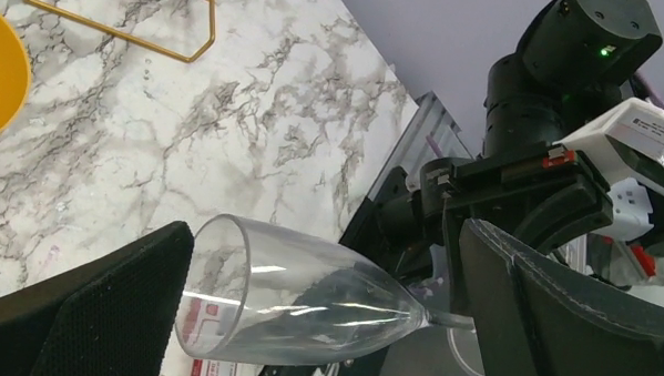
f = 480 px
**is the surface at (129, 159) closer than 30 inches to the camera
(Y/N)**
Y

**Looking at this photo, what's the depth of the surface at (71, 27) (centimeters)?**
41.4 centimeters

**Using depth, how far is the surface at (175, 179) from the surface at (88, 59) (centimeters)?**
12.6 centimeters

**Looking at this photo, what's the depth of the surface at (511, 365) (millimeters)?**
106 millimeters

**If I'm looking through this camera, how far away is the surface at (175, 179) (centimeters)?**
43.8 centimeters

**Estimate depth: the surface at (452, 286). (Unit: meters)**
0.332 meters

